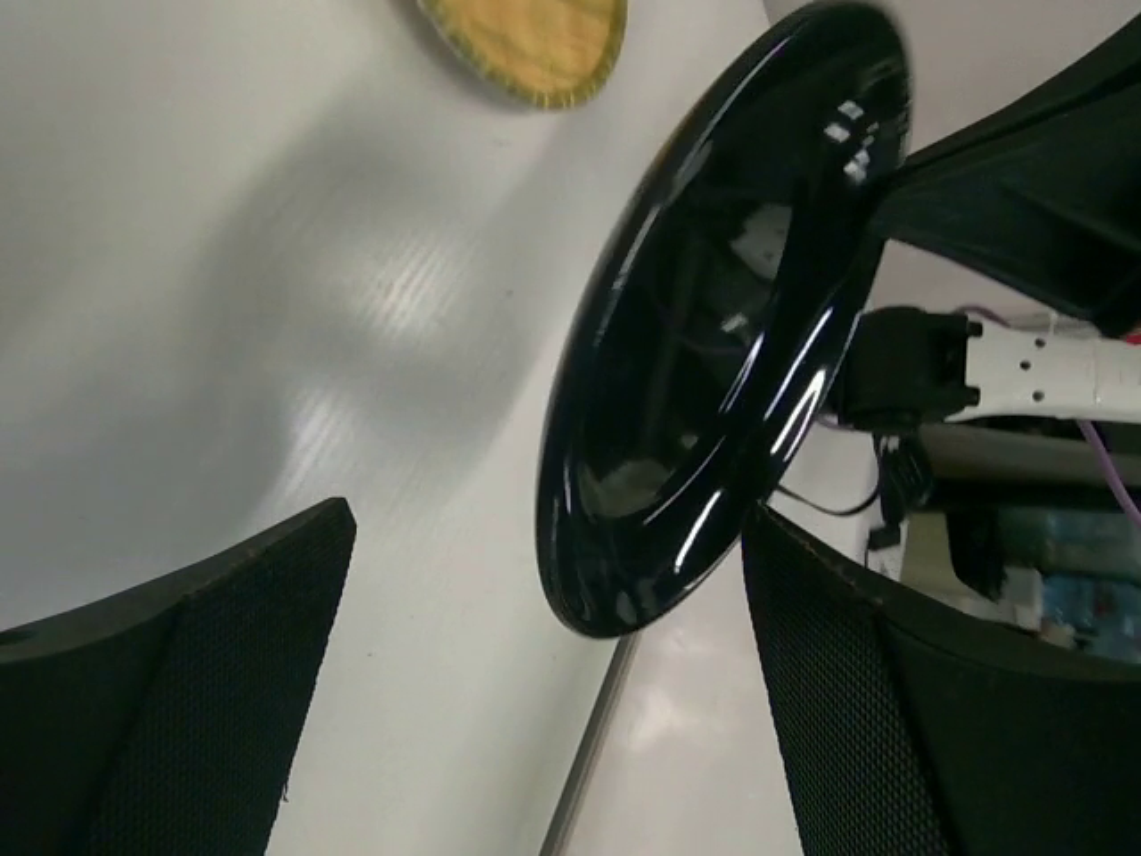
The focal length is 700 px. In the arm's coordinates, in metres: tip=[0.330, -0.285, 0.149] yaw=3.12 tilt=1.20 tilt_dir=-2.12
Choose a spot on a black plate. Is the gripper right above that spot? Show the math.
Black plate: at (726, 295)
Where the gripper would land: (542, 512)
Error right in the picture ≈ 0.047 m
Error up in the picture ≈ 0.053 m
Picture right, in the arm's axes = (cos(yaw), sin(yaw)) = (cos(3.12), sin(3.12)) = (-1.000, 0.022)
Picture up, in the arm's axes = (-sin(yaw), cos(yaw)) = (-0.022, -1.000)
Move = error right × picture right + error up × picture up = 0.047 × (-1.000, 0.022) + 0.053 × (-0.022, -1.000) = (-0.048, -0.052) m
Goal = tip + move = (0.330, -0.285) + (-0.048, -0.052) = (0.282, -0.337) m
Length of the move = √((-0.048)² + (-0.052)²) = 0.071 m
Lined up (within 0.02 m)? 0.071 ≥ 0.02, so no
